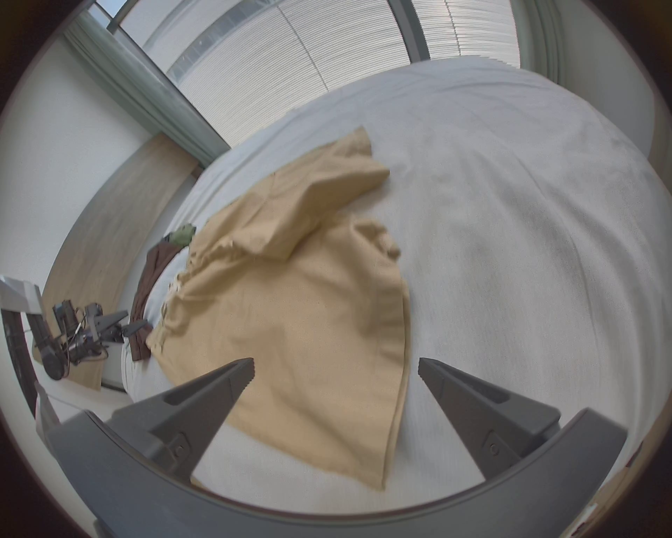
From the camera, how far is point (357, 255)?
166 mm
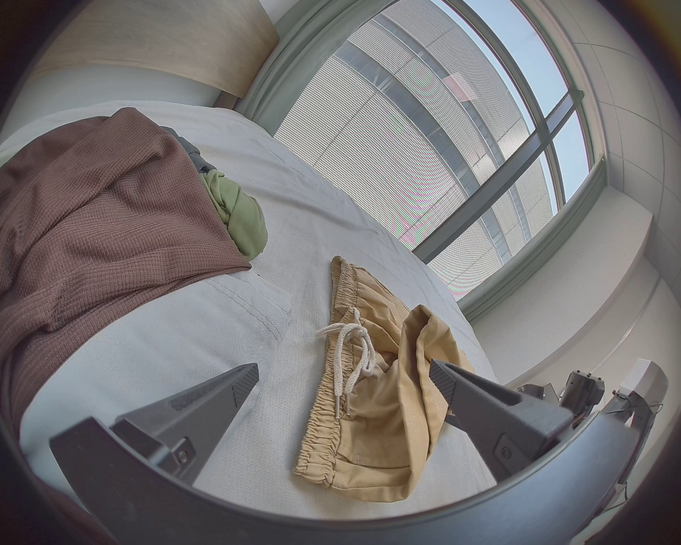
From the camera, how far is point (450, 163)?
954 mm
